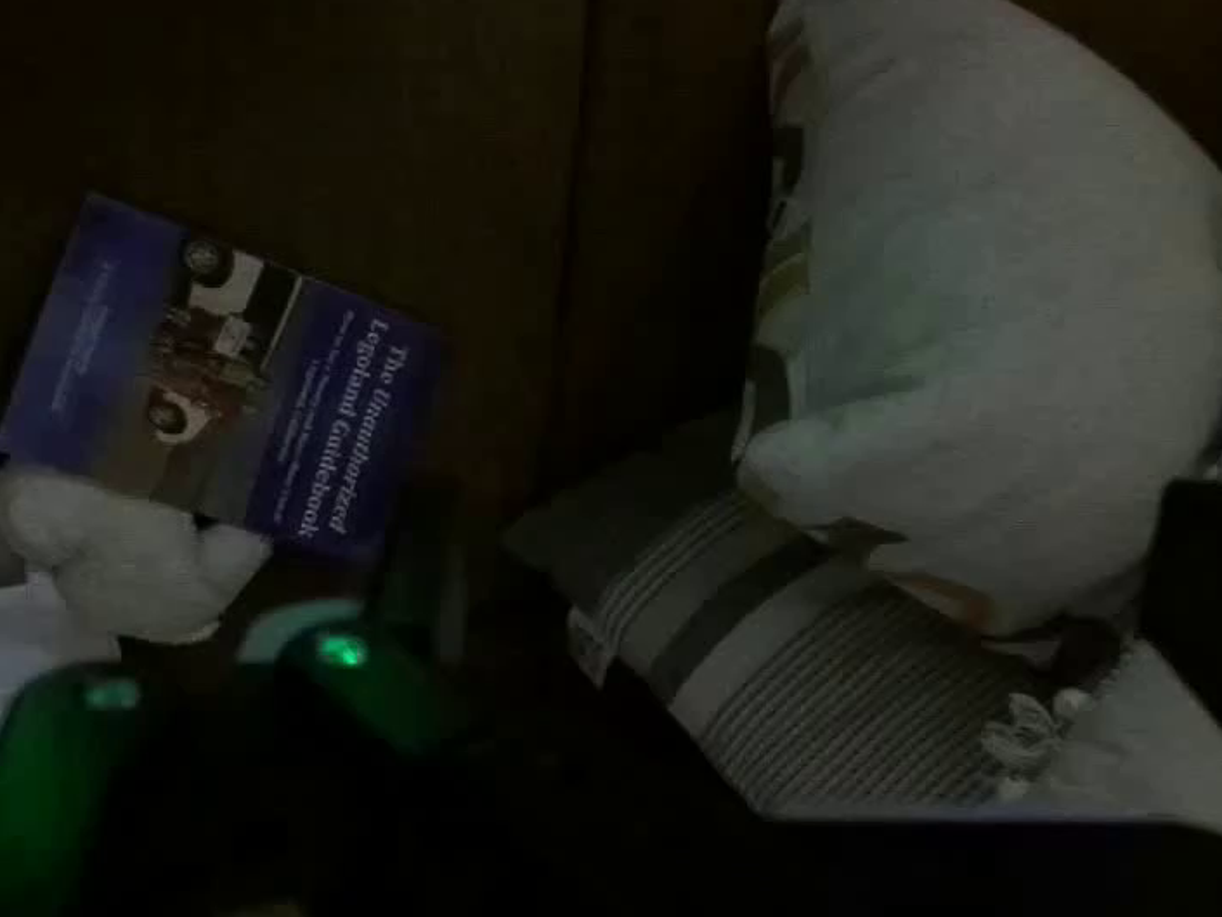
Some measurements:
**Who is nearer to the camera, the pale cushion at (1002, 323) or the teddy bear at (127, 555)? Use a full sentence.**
In the comparison between the pale cushion at (1002, 323) and the teddy bear at (127, 555), the closer to the camera is the pale cushion.

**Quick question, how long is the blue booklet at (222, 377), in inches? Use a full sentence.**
The true length of the blue booklet at (222, 377), not its pixel size, is 9.1 inches.

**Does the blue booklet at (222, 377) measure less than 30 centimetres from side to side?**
Yep.

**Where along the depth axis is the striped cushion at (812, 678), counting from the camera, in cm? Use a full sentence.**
Measured from the camera, the striped cushion at (812, 678) is 72.1 centimetres away.

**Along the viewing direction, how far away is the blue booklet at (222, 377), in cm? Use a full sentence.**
The z-distance from the camera to the blue booklet at (222, 377) is 74.7 centimetres.

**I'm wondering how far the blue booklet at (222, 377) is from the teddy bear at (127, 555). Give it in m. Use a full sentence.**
Measured in 3D, the distance from the teddy bear at (127, 555) to the blue booklet at (222, 377) is 0.116 metres.

